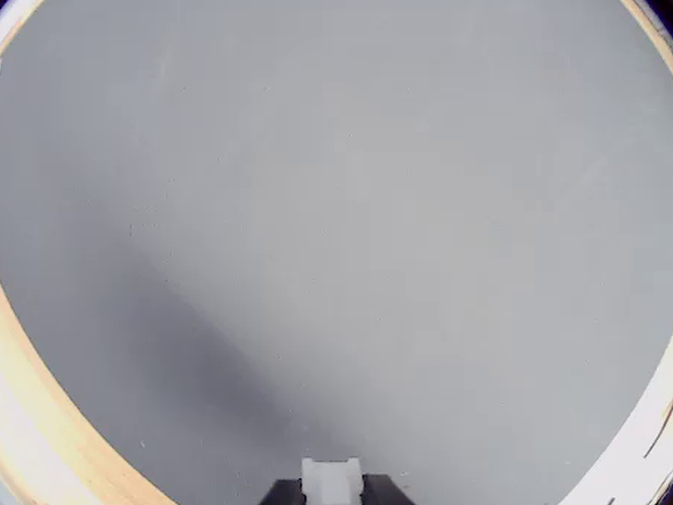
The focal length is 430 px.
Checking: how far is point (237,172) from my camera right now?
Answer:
11.2 centimeters
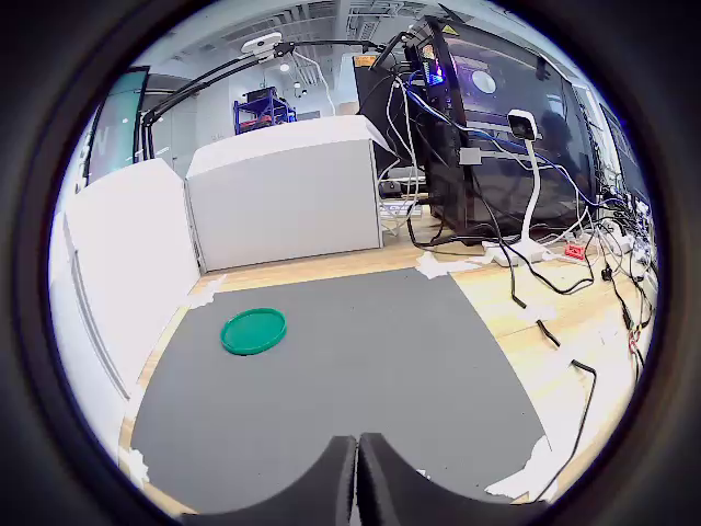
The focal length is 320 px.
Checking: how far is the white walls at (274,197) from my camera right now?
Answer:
49.2 centimeters
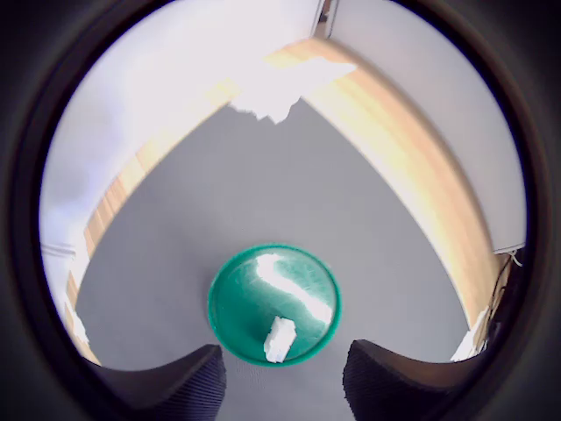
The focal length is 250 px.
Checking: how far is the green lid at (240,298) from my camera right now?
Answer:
15.1 centimeters
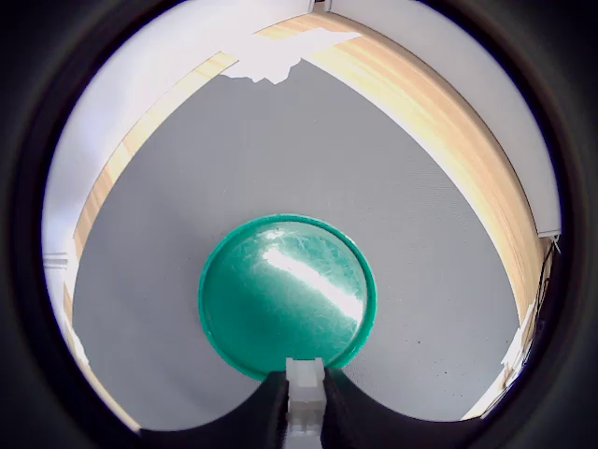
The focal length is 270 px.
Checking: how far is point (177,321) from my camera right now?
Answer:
12.3 centimeters
